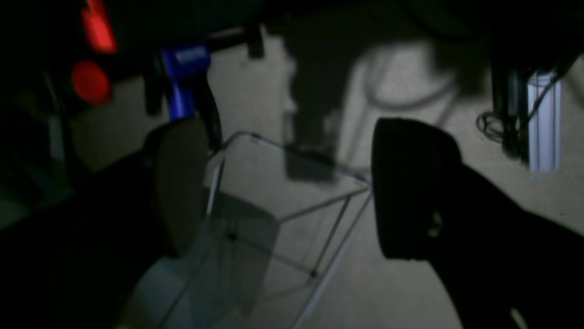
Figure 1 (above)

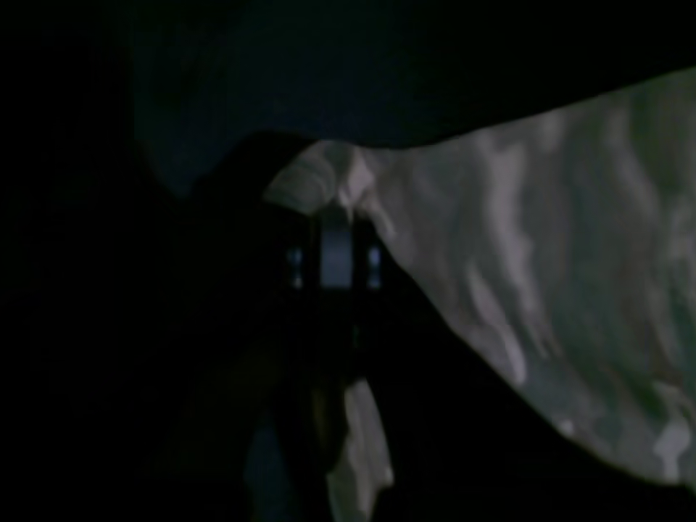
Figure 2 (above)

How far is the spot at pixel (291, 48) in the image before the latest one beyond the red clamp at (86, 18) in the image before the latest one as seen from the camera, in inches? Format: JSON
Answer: {"result_in": 24.5}
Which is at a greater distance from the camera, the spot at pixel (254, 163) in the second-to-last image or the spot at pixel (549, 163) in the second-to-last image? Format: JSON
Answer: {"result": "spot at pixel (254, 163) in the second-to-last image"}
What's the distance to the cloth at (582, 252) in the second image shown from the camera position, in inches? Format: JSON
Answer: {"result_in": 7.3}
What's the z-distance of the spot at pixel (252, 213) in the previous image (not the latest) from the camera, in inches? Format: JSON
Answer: {"result_in": 40.5}
